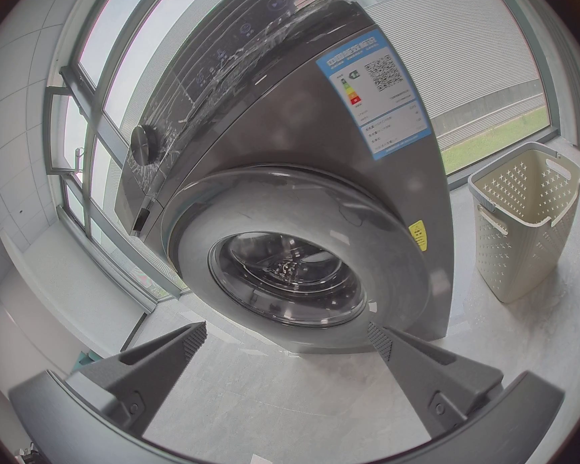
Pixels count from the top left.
### If you stretched a string from pixel x=132, y=304 straight to pixel x=208, y=118, how long would it be? (in cm) No need to be exact. Write numbers in words.
Four hundred three centimetres

### How far back from the lens is pixel x=421, y=157? (in cm) No need to be exact. Write numbers in words.
Fifteen centimetres

### Find the depth of pixel x=208, y=118. (in cm) No need to be exact. Write numbers in words.
Sixteen centimetres

### Which of these is closer to the viewer: pixel x=126, y=273 or pixel x=224, y=161?
Pixel x=224, y=161

### Need depth of pixel x=350, y=307 from the camera. (in cm) No need to be exact. Write numbers in words.
Thirty-six centimetres

### What is the distance between pixel x=224, y=161 and pixel x=394, y=131, measured point to point? (in cm) No need to be exact. Write numbers in words.
Nineteen centimetres

### Which is farther from the spot the photo was taken from, pixel x=132, y=304 or pixel x=394, y=131?
Pixel x=132, y=304

### Distance between pixel x=350, y=307 and pixel x=421, y=157 please
(in cm) No need to be exact. Write numbers in words.
Thirty-two centimetres

